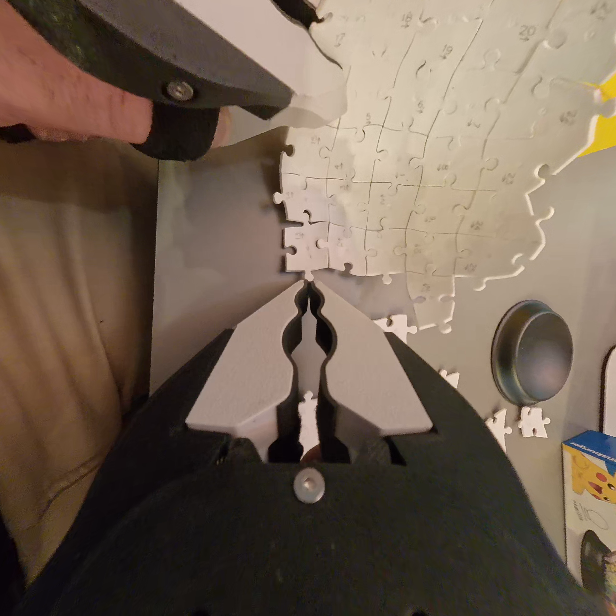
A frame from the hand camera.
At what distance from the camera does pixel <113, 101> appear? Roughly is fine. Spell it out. Three inches
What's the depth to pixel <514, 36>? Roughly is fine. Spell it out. Three inches
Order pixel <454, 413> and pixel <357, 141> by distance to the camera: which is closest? Pixel <454, 413>
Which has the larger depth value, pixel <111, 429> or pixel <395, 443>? Pixel <111, 429>
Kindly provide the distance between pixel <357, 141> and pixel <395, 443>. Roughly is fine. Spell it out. Six inches
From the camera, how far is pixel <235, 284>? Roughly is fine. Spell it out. Five inches
